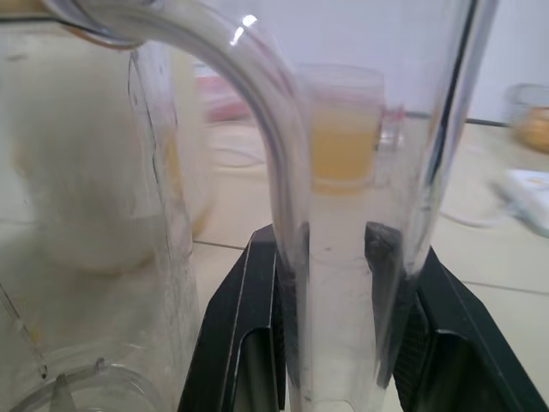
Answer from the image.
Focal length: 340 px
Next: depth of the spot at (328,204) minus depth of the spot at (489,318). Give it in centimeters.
It's 2.1cm deeper.
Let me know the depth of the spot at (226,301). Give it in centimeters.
I'd estimate 6.3cm.
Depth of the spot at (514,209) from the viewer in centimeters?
30.7cm, roughly.
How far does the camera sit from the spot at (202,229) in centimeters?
Looks like 22.4cm.
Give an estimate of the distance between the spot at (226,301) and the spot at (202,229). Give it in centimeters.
approx 16.5cm
